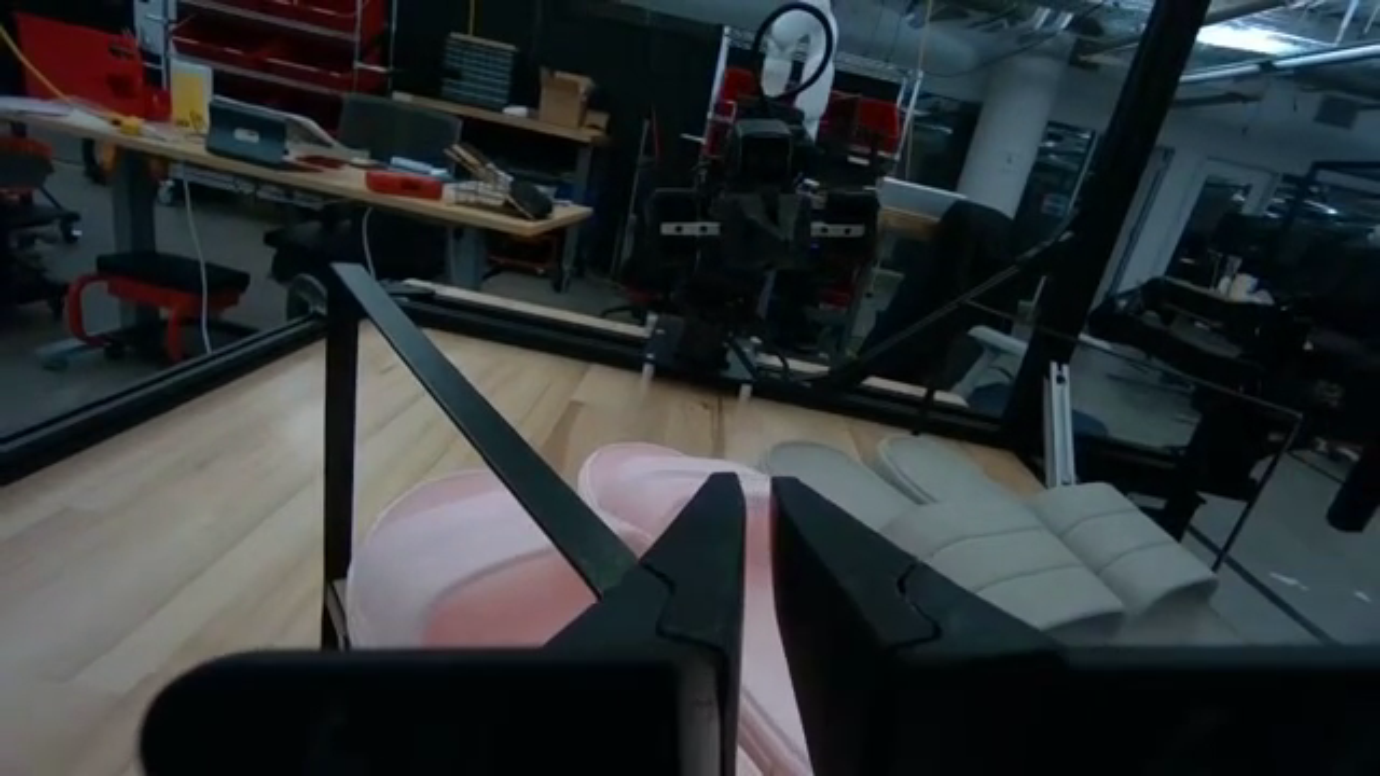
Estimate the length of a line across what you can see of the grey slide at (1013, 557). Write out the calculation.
Physical size ≈ 20.0 cm
Endpoints: (814, 444), (1121, 619)
Size in the image = √((1121 - 814)² + (619 - 444)²) = 353 px
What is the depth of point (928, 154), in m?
4.764
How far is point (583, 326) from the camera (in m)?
0.829
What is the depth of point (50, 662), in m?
0.283
